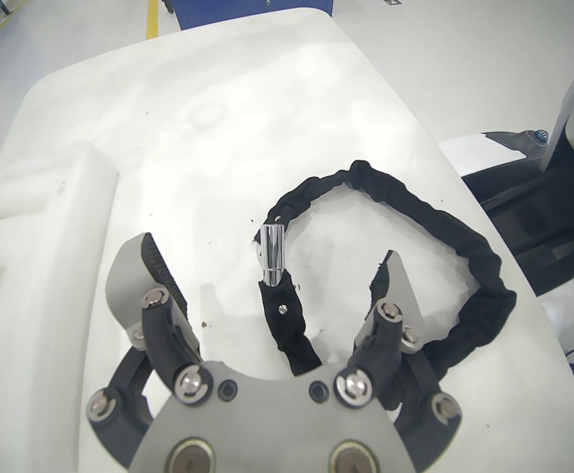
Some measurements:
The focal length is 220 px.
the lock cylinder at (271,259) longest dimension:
4.8 cm
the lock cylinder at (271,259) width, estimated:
1.8 cm
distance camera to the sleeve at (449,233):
17.7 cm
